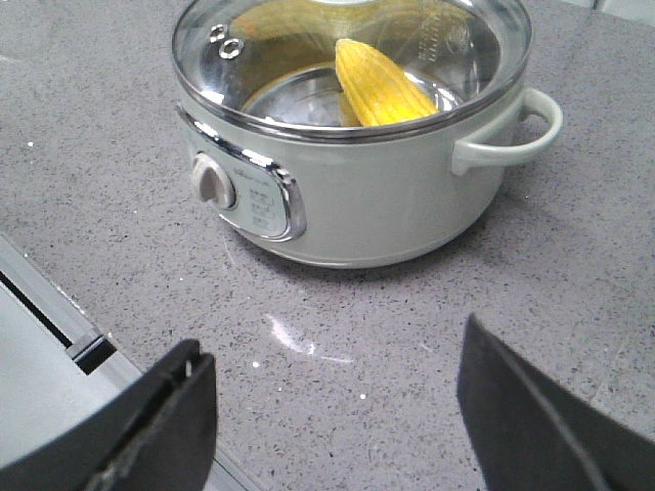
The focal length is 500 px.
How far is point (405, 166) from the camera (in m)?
0.286
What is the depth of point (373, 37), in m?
0.434
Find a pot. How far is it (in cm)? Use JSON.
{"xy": [323, 189], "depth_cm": 29.3}
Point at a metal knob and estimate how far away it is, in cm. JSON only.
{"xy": [212, 183], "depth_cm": 32.5}
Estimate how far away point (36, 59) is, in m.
0.604
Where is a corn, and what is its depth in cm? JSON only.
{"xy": [383, 97], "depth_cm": 36.4}
